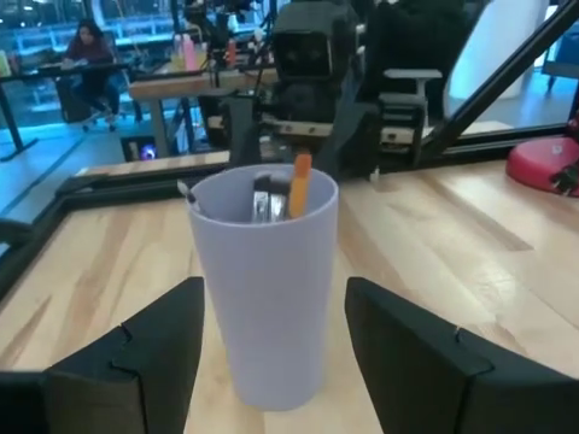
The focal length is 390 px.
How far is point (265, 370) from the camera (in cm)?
21.9
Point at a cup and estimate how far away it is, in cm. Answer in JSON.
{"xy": [263, 280], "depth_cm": 18.3}
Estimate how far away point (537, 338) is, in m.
0.263
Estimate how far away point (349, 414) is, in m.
0.228
